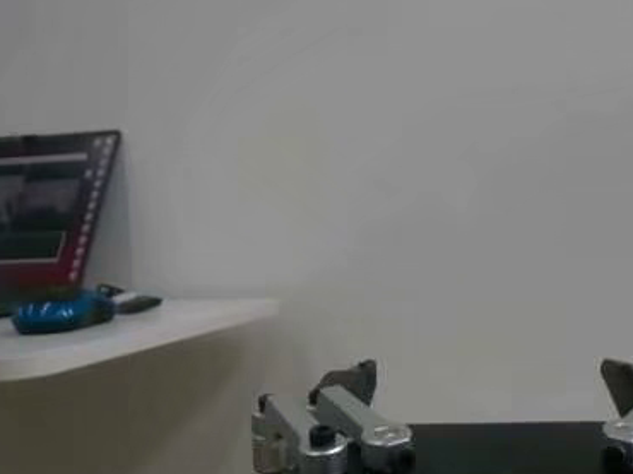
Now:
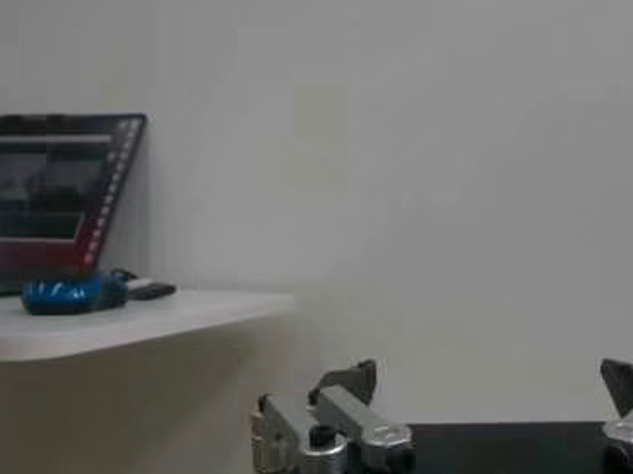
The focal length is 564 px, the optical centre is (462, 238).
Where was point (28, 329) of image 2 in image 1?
[20, 349]
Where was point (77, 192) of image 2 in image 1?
[57, 211]
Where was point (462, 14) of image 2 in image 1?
[426, 16]
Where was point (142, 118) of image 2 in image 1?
[117, 134]
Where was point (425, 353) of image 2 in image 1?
[409, 347]
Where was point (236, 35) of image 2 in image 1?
[205, 47]
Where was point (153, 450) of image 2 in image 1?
[150, 459]
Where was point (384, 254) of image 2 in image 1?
[364, 253]
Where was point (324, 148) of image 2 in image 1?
[299, 153]
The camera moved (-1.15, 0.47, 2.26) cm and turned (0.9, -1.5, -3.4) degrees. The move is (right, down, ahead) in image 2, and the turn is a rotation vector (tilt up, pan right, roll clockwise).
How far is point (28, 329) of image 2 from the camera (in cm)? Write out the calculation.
Match in image 1: (20, 349)
Lens distortion: too large to triangulate
Depth by eye ~ 38.3 cm
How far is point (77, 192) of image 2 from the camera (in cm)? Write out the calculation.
Match in image 1: (57, 211)
Lens distortion: small
With the camera's turn undone = (57, 211) rotated by (-0.9, 1.5, 3.4) degrees = (81, 197)
Parallax in y = 197 - 192 = 5 px, too small to triangulate
Depth by eye ~ 73.5 cm
